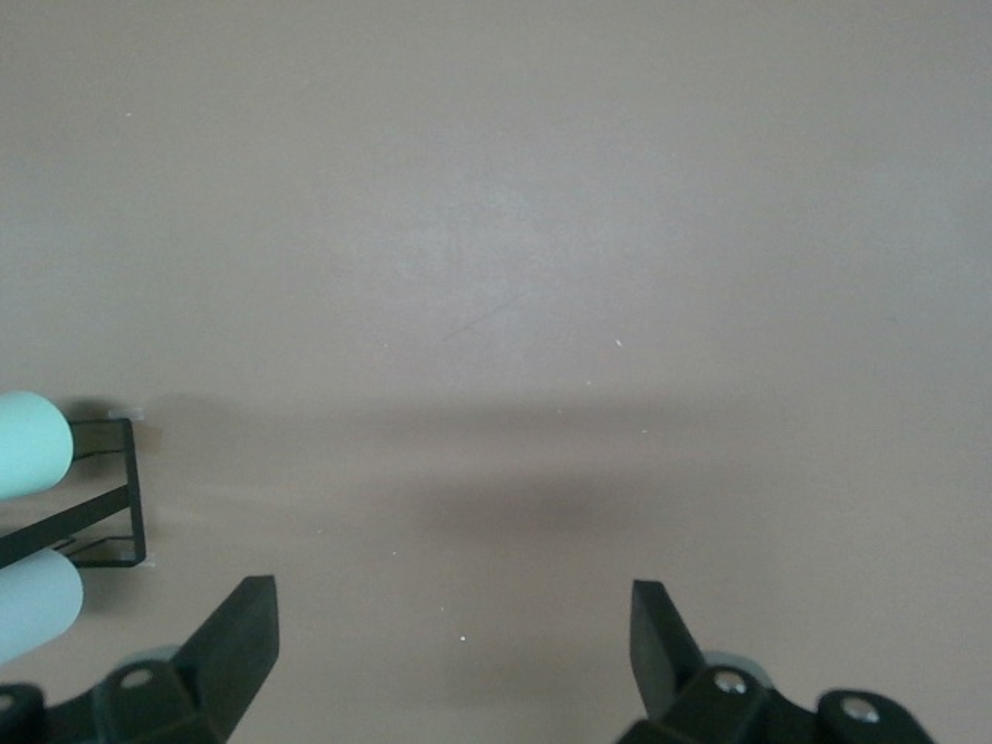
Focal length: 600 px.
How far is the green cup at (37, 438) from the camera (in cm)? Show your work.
True span ≈ 6.9 cm
Endpoints: (37, 396), (37, 492)
Span in the image = 492 − 396 = 96 px
Depth = focal length × true span / span in the image = 600 × 6.9 / 96 = 43.1 cm
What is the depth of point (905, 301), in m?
0.504
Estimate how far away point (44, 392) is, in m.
0.520
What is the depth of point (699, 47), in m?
0.484
